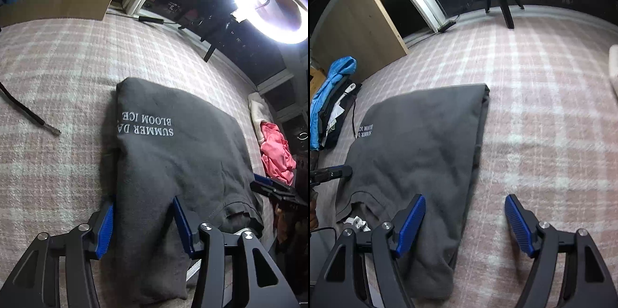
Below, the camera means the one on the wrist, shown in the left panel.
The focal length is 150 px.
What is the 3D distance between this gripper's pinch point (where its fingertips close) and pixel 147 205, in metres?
0.025

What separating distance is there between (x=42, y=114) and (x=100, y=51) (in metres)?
0.125

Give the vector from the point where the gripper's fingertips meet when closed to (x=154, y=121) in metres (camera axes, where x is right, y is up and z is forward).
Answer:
(0.008, 0.070, 0.008)

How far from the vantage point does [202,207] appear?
0.139 meters

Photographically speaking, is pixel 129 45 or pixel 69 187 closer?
pixel 69 187

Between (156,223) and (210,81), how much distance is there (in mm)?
303

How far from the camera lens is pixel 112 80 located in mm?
150

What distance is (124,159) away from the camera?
0.107 metres

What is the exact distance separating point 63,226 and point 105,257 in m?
0.042

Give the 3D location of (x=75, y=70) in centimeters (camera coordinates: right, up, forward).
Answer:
(-8.9, 9.8, 13.1)

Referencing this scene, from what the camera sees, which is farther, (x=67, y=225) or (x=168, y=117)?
(x=168, y=117)

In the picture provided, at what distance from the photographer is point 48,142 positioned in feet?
0.320

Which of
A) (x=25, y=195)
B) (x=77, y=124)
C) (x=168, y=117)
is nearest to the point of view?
(x=25, y=195)

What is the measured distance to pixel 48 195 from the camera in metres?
0.086

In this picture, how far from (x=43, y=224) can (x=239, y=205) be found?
22.4 cm

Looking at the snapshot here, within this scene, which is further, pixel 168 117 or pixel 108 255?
pixel 168 117

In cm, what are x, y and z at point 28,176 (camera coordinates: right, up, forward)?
(-9.8, -1.7, 8.2)

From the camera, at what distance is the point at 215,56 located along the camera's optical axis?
412 mm

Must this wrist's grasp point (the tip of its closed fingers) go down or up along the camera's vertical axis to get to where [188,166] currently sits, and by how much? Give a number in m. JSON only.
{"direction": "up", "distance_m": 0.026}

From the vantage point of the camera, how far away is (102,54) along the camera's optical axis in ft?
0.517

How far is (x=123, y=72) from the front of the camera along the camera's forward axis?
162mm

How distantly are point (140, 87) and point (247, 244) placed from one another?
0.159 meters

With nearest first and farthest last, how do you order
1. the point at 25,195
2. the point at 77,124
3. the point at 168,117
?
the point at 25,195, the point at 77,124, the point at 168,117

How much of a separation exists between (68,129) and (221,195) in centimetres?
18.0

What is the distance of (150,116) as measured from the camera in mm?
137

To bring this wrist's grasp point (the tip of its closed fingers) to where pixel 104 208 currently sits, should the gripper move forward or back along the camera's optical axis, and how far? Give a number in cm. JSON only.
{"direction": "back", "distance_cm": 3.8}

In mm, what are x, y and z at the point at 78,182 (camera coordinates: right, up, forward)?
(-59, -22, 101)
